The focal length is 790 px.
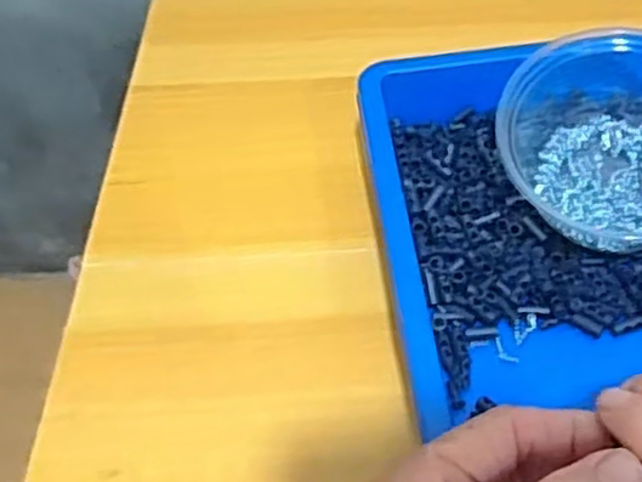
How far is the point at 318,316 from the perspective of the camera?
0.45m

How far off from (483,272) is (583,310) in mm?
59

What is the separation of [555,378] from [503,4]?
379mm

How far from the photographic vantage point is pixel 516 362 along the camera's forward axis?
1.328 ft

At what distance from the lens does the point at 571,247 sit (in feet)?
1.43

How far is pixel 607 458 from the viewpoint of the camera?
8.90 inches

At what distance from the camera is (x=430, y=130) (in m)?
0.49

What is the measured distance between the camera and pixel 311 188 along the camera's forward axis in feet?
1.76

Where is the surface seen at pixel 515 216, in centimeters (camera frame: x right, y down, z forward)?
(11.3, -1.4, 44.9)

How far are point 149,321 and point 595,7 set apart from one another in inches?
16.91

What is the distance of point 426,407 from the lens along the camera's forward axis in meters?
0.34

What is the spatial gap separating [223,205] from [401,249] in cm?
15.9

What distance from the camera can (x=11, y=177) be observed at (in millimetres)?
1013

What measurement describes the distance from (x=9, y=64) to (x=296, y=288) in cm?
52.8

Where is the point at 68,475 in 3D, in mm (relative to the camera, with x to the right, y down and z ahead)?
(-117, 114, 407)

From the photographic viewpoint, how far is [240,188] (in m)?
0.53

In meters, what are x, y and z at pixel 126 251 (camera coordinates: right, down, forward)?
(-0.106, 0.009, 0.493)
